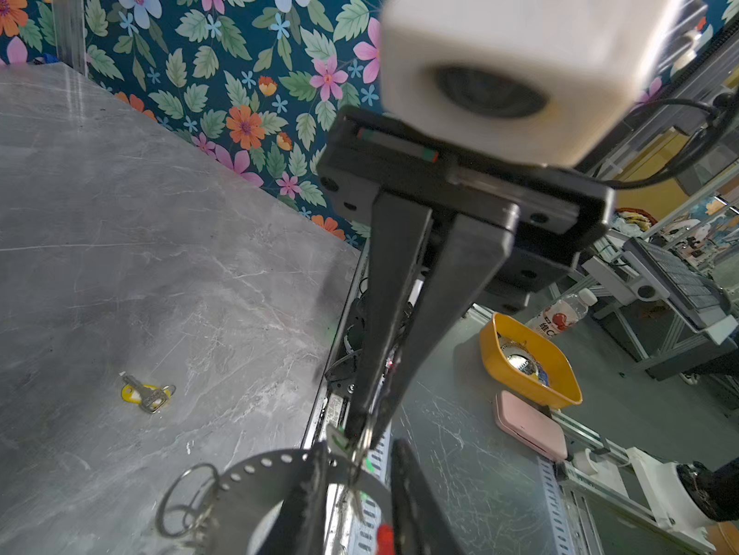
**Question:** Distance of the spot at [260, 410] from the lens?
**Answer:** 40.8 cm

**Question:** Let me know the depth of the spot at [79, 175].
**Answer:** 47.5 cm

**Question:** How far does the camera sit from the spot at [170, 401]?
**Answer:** 36.0 cm

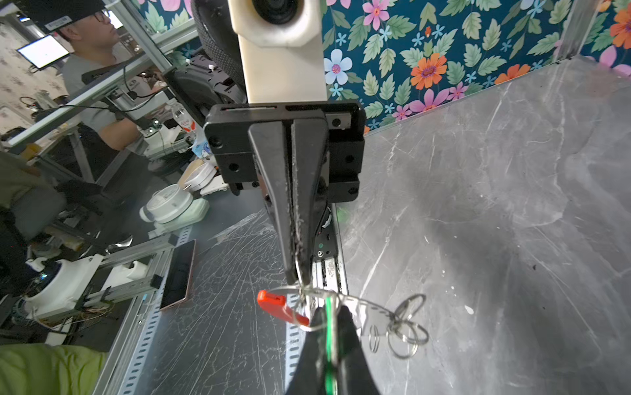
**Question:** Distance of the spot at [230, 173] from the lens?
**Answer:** 15.0 cm

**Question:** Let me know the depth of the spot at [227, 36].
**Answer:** 16.8 cm

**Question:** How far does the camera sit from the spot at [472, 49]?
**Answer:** 61.5 cm

